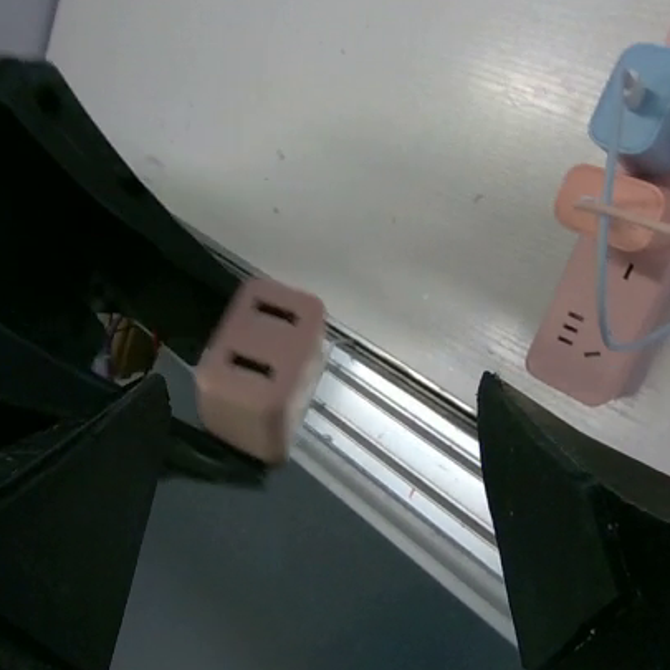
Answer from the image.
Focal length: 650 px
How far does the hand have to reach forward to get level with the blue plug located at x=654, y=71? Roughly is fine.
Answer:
15 centimetres more.
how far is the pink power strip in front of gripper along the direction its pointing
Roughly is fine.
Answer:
The pink power strip: 10 centimetres.
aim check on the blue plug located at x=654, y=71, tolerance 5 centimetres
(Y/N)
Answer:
N.
